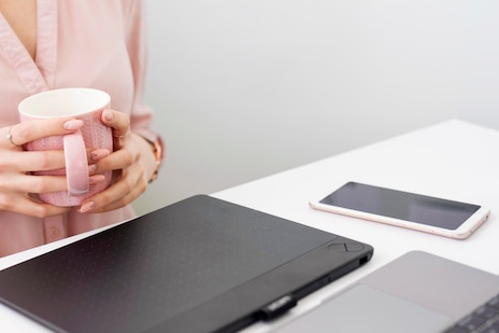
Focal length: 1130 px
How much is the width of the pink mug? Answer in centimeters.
8.0
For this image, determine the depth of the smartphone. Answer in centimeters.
109.4
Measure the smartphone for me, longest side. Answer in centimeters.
17.0
